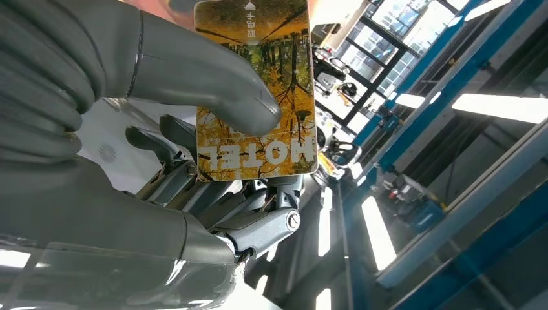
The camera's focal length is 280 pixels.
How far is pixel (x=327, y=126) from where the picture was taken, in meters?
1.89
